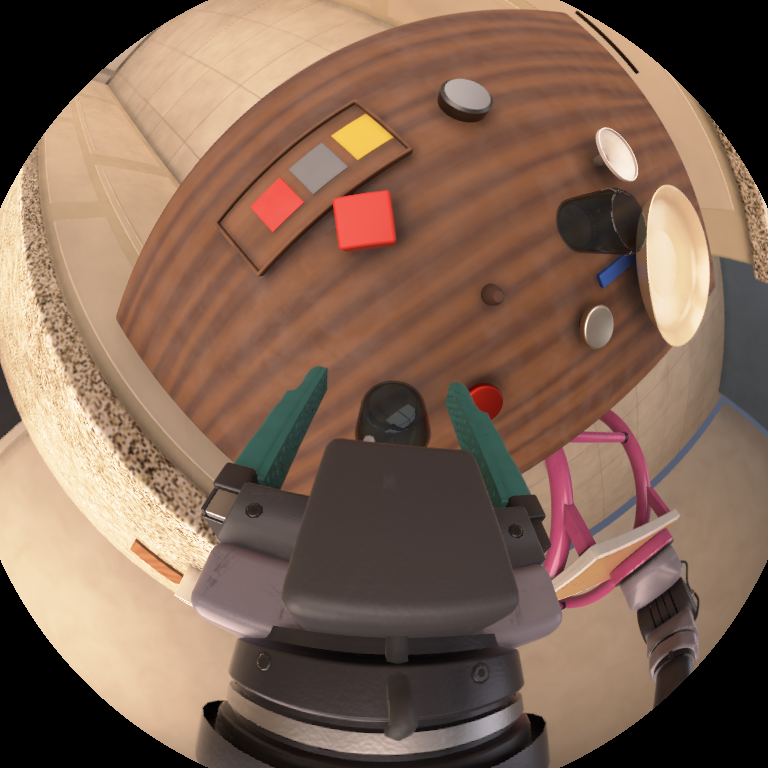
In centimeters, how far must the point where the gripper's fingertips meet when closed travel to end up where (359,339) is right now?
13.2

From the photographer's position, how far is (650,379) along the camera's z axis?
1137mm

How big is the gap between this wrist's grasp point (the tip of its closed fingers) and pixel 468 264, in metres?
0.176

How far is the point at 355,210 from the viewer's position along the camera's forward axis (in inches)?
7.73

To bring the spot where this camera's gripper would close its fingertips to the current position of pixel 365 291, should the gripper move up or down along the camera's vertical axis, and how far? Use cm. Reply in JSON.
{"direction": "up", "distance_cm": 10.1}

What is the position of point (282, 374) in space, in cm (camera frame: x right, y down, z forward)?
(-13.0, -1.2, 30.8)

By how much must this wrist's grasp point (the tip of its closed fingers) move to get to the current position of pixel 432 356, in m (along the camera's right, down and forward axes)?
(0.054, -0.033, 0.124)

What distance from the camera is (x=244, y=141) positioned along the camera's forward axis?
175mm

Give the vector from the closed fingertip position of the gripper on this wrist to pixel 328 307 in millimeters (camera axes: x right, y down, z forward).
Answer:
(-65, -87, 103)

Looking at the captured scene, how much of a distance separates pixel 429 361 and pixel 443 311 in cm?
6.1

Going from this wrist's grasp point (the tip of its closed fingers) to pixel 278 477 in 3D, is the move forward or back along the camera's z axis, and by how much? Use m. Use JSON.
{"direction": "back", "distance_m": 0.081}

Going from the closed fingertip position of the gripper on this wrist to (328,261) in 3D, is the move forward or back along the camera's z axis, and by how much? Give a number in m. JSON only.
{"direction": "forward", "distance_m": 0.081}

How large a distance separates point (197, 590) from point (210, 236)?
13.87 inches

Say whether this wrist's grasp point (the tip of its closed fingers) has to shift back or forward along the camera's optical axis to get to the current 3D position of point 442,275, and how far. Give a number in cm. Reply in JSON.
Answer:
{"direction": "forward", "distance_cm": 8.4}

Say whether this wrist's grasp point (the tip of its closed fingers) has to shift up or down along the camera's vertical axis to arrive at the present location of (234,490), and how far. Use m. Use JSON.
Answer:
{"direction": "down", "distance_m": 0.031}

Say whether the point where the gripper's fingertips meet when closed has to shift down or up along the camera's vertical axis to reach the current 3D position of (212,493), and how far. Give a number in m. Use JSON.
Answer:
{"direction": "down", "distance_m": 0.033}

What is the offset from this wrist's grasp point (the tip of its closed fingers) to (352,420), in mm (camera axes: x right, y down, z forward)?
(-45, 47, 165)

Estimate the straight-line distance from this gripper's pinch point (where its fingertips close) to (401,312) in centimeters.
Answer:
13.2

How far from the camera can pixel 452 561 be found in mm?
27

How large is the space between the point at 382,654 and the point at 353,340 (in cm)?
28.2
